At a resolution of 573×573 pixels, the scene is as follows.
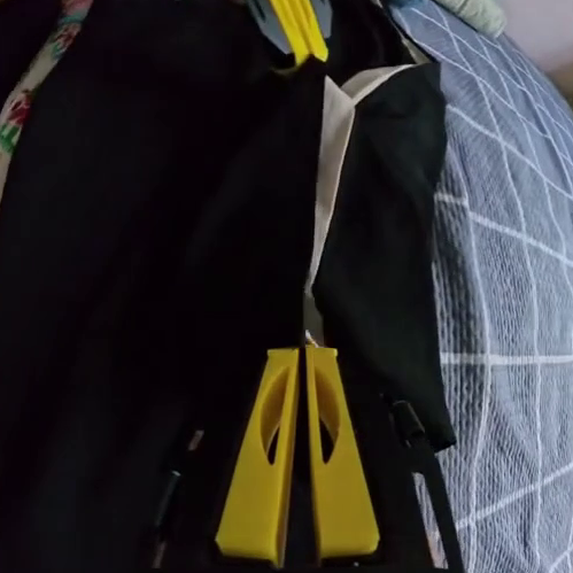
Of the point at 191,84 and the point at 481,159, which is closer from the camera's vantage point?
the point at 191,84

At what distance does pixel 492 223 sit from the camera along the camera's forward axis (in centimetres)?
34.3

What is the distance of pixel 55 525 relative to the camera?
11.7cm

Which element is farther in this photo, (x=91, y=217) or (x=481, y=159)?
(x=481, y=159)

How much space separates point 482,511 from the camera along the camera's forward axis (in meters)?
0.235

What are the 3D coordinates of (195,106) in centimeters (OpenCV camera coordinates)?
(-6.7, -13.3, 21.6)

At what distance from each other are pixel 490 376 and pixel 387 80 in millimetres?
308

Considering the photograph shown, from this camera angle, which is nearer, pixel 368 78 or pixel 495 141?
pixel 368 78

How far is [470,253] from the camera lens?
0.300 metres

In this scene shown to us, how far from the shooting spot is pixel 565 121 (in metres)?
0.757

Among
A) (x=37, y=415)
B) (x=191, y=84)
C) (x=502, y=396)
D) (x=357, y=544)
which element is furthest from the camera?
(x=502, y=396)

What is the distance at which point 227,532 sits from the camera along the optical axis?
2.09 inches

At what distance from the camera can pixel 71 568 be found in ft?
0.365

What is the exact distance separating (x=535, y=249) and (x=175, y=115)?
0.466 m

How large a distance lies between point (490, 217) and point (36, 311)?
443 mm

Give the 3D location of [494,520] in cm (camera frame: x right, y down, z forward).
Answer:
(22.5, 24.4, 23.6)

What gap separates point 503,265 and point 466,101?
272 millimetres

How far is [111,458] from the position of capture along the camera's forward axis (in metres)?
0.144

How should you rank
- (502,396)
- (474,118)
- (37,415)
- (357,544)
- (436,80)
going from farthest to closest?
(474,118) > (436,80) > (502,396) > (37,415) > (357,544)

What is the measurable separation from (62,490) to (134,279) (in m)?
0.125

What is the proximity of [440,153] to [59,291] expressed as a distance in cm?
35.2

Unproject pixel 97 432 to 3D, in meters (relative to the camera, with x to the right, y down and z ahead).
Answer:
(-0.105, 0.073, 0.145)

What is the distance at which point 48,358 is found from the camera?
14.6 centimetres
